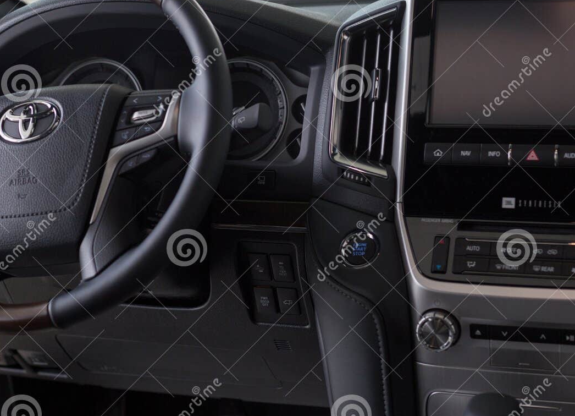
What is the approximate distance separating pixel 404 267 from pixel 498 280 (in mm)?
162

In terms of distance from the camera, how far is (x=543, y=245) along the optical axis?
143 centimetres

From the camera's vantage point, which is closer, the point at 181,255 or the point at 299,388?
the point at 181,255

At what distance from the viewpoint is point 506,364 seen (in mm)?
1488

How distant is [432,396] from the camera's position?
5.07 feet

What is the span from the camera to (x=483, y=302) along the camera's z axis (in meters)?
1.45

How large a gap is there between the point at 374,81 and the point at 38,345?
100cm

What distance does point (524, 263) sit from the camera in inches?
56.6

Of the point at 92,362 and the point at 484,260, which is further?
the point at 92,362

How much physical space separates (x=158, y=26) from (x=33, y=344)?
80cm

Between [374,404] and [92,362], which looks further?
[92,362]

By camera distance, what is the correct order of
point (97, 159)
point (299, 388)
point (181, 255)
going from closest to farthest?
1. point (97, 159)
2. point (181, 255)
3. point (299, 388)

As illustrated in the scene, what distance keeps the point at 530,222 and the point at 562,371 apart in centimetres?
26

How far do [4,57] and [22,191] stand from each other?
20.9 inches

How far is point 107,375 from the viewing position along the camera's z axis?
2024mm

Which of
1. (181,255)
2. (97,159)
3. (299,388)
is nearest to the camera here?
(97,159)

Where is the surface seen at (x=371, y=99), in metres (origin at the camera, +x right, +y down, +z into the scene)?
(0.15, -0.20, 1.54)

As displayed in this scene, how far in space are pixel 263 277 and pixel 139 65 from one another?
1.70 ft

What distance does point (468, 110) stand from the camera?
1.46 metres

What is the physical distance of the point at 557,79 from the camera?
55.4 inches

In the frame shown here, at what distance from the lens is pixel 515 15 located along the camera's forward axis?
4.65 feet

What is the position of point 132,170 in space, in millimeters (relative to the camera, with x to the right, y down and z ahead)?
(-249, -60, 1344)

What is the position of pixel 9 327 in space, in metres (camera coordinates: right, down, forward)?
(-0.40, 0.17, 1.22)
